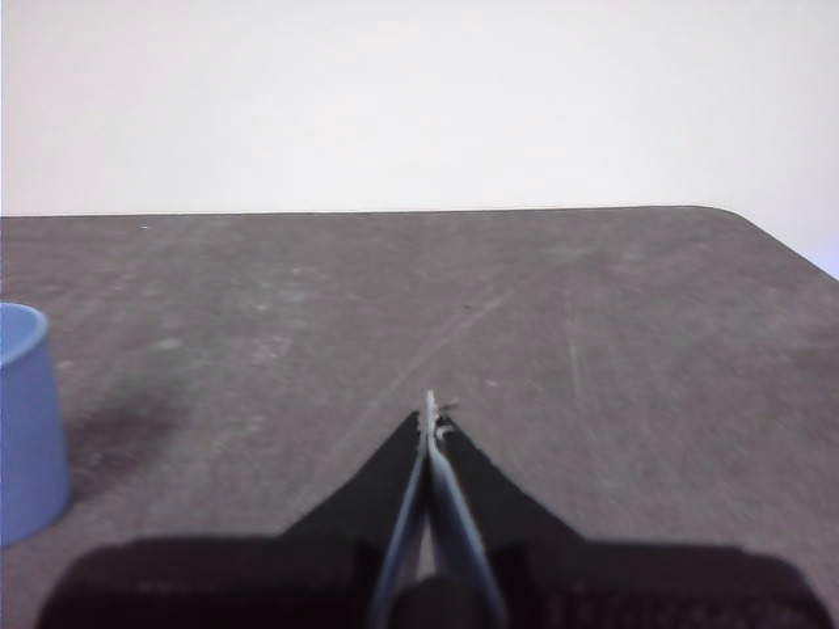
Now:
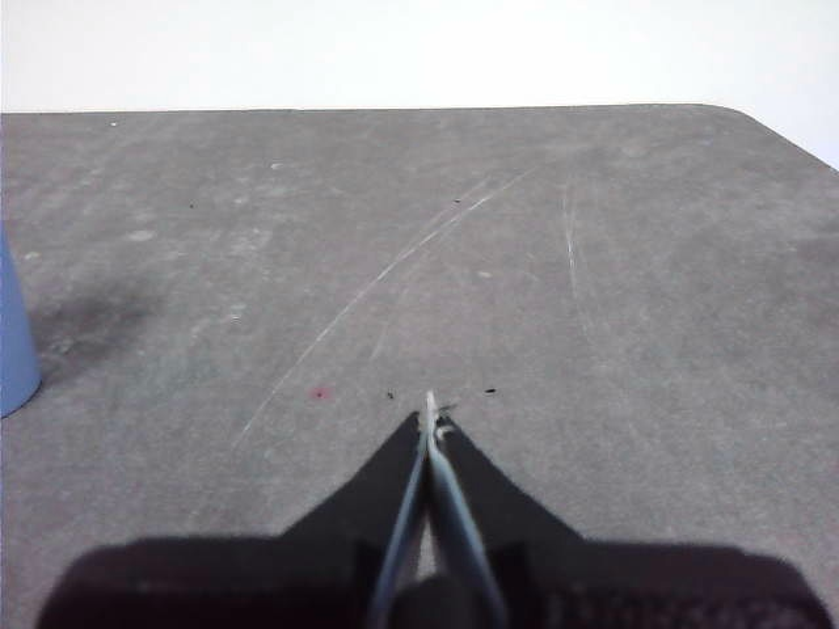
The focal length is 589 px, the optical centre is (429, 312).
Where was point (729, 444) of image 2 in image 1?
hidden
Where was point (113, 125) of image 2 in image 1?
[144, 228]
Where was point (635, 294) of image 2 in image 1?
[636, 406]
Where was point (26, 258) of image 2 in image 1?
[61, 367]
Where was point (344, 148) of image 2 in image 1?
[359, 252]
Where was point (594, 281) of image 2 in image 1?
[597, 391]
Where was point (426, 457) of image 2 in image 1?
on the gripper
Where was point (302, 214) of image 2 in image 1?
[319, 320]
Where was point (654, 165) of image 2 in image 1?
[653, 270]
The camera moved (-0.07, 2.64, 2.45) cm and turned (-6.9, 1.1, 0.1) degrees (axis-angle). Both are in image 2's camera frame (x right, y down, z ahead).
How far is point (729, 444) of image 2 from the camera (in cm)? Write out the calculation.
Same point in image 1: hidden, so can't triangulate
Estimated depth: about 27.8 cm
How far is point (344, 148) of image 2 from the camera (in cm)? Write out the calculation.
Same point in image 1: (359, 252)
Lens distortion: small
Corrected for the turn = (359, 252) rotated by (6.9, -1.1, -0.1) degrees = (346, 179)
Shift in y = 179 - 148 = 31 px
Pixels from centre = 179 - 312 = -133 px
Depth = (focal length * move down - pixels from centre * move ahead) / shift = (589 * 2.64 - (-133) * 2.45) / 31 = (1554.96 - (-325.85)) / 31 = 1880.81 / 31 = 60.7 cm
